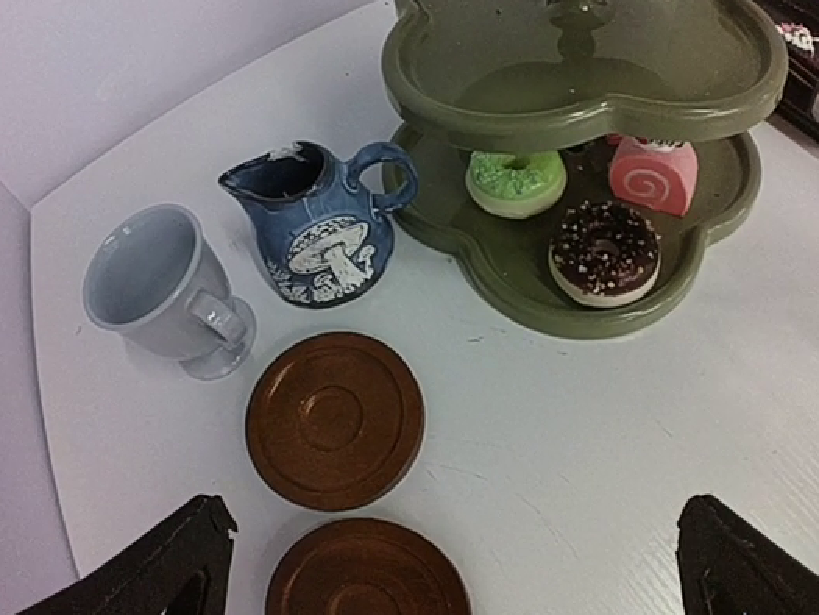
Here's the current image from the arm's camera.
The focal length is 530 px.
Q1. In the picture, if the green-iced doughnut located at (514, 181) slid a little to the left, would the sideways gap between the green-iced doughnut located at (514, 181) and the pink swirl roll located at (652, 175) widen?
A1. Yes

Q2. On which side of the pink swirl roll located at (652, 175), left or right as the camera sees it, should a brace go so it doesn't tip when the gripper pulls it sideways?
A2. Left

